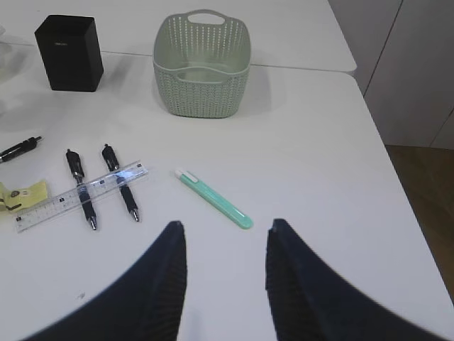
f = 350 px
Input: Please estimate the fingertips' distance from the mint-green knife near [213, 198].
A. 5.3 centimetres
B. 9.7 centimetres
C. 17.8 centimetres
D. 32.5 centimetres
Output: D
